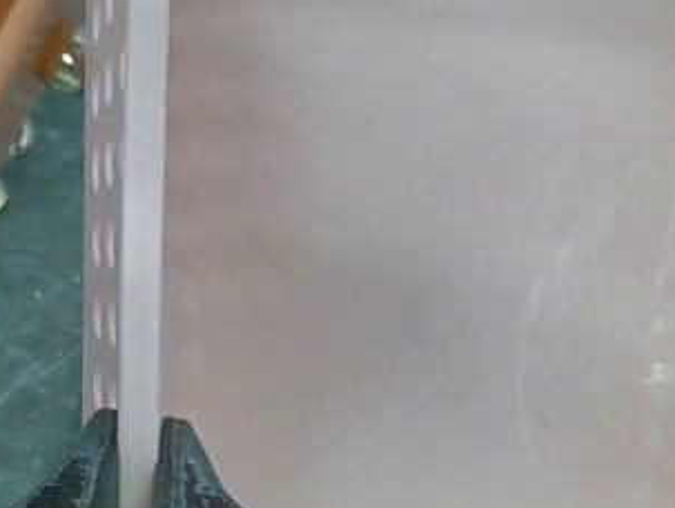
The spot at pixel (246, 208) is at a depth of 220 mm.
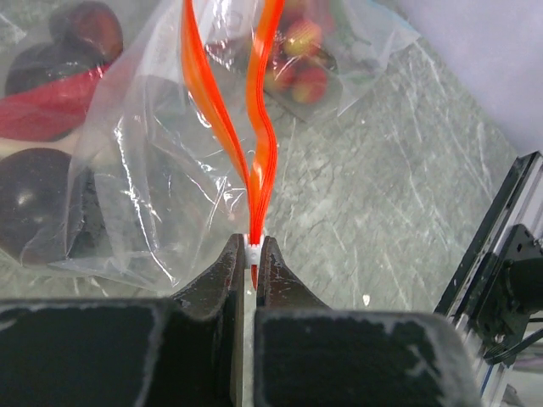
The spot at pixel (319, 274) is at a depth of 320 mm.
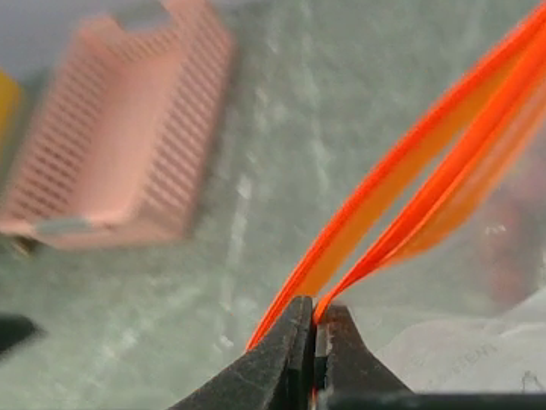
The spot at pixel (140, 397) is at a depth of 570 mm.
